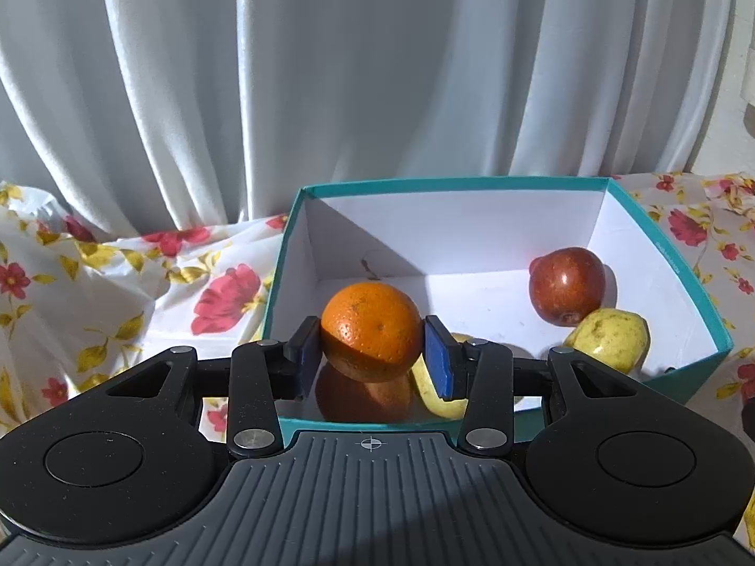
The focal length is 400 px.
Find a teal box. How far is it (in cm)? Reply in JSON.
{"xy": [457, 244], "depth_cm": 36.0}
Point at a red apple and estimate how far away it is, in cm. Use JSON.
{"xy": [566, 280], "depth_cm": 28.5}
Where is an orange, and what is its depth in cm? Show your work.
Location: (373, 339)
Edges: (320, 332), (422, 332)
Span in pixels = 422 - 320 = 102 px
Real span ≈ 3.4 cm
Depth = focal length × real span / span in pixels = 400 × 3.4 / 102 = 13.3 cm
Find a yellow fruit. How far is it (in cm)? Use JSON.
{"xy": [615, 336], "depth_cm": 24.1}
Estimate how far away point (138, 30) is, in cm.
28.1
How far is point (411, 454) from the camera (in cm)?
5.8
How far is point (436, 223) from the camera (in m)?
0.347
